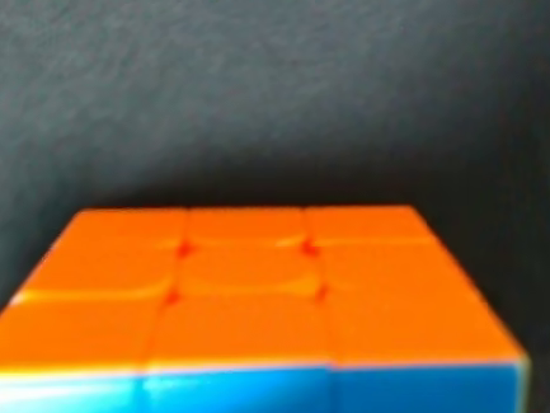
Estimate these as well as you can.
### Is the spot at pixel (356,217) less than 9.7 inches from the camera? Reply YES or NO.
YES.

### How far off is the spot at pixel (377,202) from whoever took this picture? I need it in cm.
12.1 centimetres.

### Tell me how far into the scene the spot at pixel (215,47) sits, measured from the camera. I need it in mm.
114 millimetres.

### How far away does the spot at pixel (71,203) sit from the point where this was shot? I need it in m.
0.122 metres.

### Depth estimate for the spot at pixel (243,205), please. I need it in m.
0.122 metres.

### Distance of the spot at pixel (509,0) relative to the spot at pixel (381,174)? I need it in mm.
31 millimetres.

